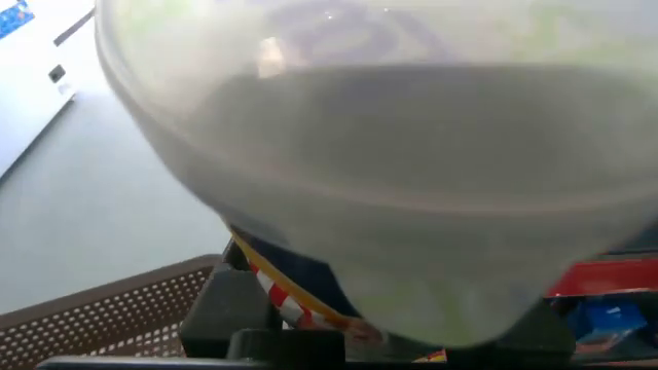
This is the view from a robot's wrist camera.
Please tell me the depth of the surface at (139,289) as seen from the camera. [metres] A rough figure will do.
The depth is 0.40 m.
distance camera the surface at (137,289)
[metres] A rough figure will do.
Approximately 0.40 m.
